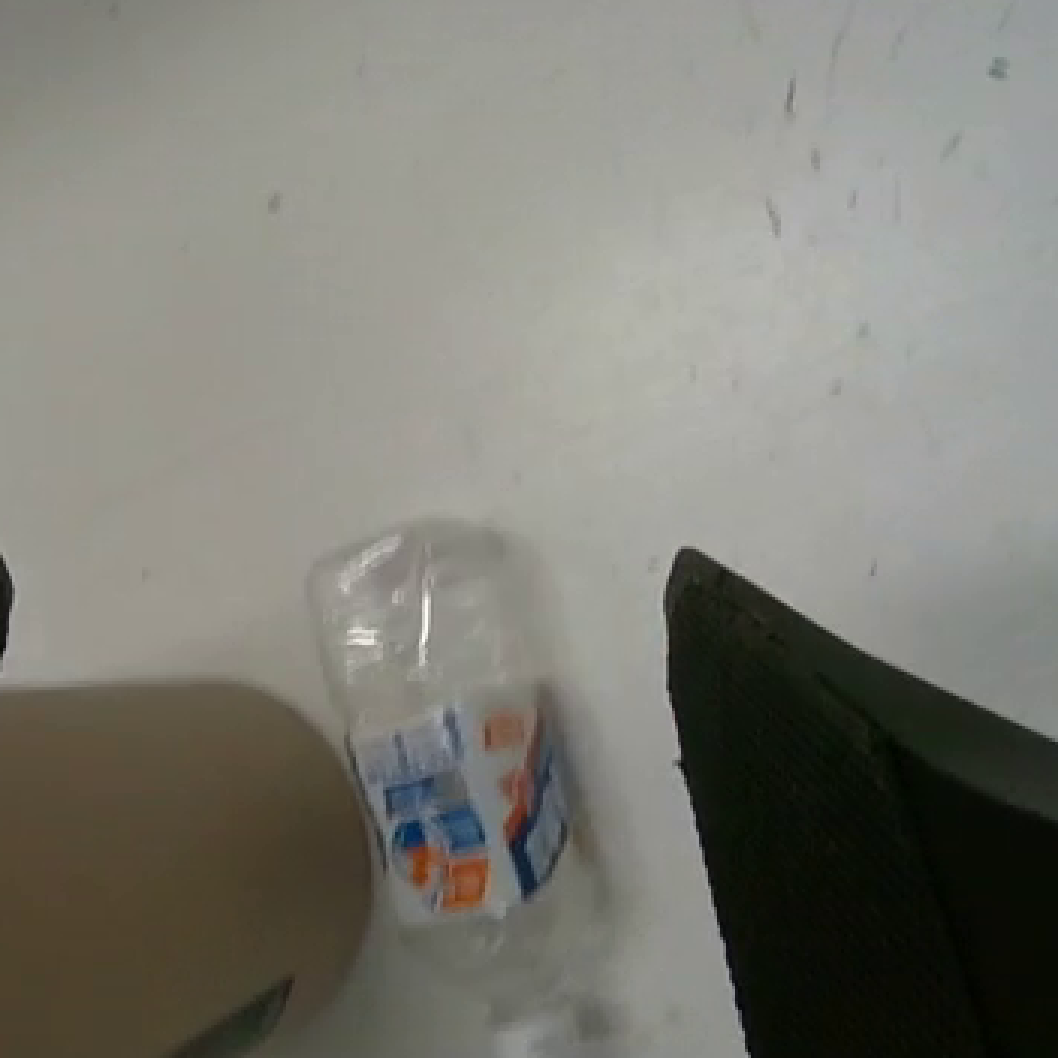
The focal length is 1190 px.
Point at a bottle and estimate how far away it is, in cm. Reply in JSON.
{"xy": [420, 628], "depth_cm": 50.1}
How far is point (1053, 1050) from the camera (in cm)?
6.4
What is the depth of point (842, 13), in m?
0.437
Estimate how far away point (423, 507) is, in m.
0.506
